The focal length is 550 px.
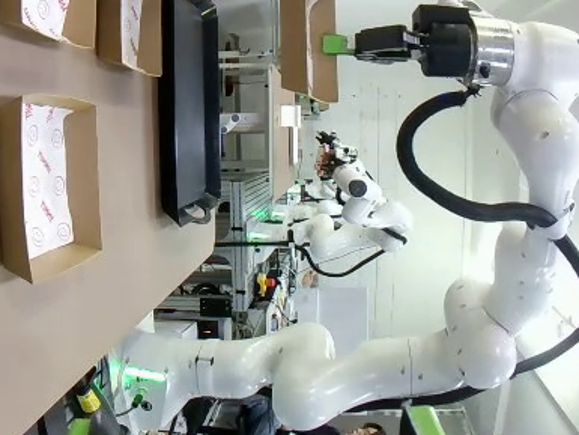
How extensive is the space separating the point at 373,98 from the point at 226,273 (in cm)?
281.8

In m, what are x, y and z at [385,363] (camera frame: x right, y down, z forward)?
(0.167, 0.249, 0.902)

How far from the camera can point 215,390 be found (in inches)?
38.50

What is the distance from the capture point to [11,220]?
1.216 feet

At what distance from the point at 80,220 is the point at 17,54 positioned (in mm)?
171

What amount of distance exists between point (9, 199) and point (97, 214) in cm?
12.9

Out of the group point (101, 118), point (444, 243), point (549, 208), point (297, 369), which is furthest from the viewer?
point (444, 243)

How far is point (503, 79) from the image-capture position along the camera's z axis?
61.5 cm

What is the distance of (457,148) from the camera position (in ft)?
16.18

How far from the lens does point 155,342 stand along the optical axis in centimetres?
100.5

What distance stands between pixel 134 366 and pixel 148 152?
44.7cm

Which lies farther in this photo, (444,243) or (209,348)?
(444,243)

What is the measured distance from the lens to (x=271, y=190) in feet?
8.06

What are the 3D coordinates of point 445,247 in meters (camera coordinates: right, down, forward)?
(1.414, 0.262, 4.773)

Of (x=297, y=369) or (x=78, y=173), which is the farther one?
(x=297, y=369)

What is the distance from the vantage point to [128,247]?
0.65 metres

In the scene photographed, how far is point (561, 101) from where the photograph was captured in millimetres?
624

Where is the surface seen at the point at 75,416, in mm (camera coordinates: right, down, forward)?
(-332, 309, 765)

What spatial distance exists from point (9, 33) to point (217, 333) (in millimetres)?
2535

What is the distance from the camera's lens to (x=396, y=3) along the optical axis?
4.31m

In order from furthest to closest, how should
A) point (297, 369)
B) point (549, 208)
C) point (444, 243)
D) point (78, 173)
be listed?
point (444, 243)
point (297, 369)
point (549, 208)
point (78, 173)

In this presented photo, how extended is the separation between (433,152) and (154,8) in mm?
4592
